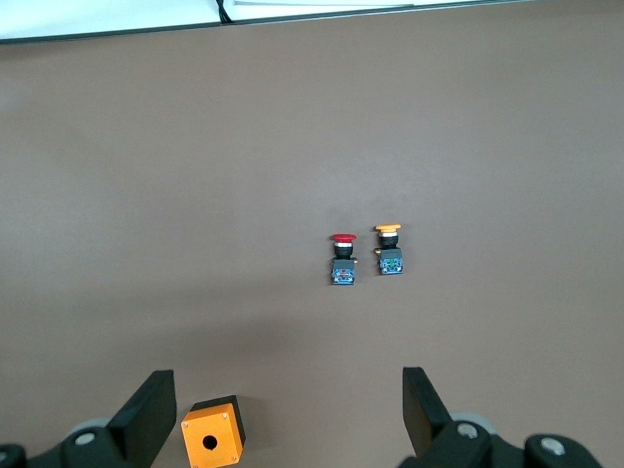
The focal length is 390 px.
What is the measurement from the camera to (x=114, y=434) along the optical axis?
112 mm

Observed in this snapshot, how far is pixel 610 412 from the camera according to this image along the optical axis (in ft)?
2.045

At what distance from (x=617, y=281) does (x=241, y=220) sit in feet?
2.024

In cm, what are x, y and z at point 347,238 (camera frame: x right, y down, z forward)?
(5.4, 0.7, 59.5)

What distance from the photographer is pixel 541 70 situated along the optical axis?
24.15 inches

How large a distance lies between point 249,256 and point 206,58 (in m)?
0.325

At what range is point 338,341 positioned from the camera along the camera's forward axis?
62.4 centimetres

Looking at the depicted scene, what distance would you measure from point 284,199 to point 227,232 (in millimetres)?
106

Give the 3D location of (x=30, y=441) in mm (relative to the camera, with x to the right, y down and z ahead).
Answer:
(-461, 340, 631)

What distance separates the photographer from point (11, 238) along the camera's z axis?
2.050ft

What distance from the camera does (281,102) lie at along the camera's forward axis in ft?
2.028

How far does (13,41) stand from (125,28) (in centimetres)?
18.0

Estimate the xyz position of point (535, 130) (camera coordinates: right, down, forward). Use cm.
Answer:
(35.9, -16.7, 61.6)

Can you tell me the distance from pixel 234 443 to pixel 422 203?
0.464 m

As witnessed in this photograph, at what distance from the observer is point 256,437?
2.060 ft

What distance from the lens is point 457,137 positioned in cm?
61.7

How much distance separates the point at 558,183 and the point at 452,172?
6.82 inches

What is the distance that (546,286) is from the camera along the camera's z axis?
62.0cm
